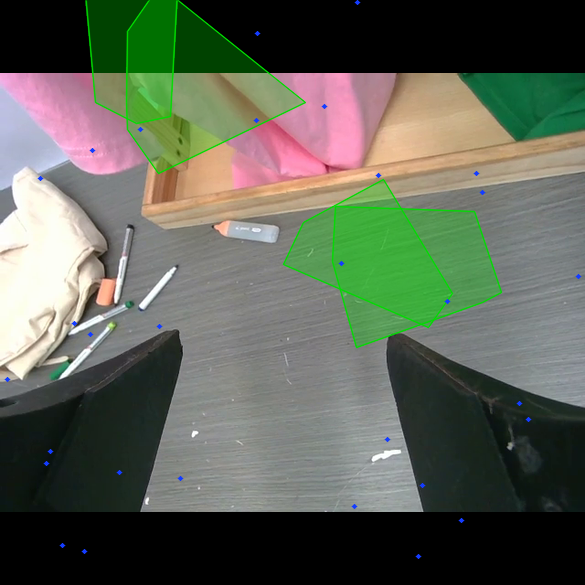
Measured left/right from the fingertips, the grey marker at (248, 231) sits 0.051 meters to the left.
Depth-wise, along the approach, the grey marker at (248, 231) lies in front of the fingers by 0.294 meters.
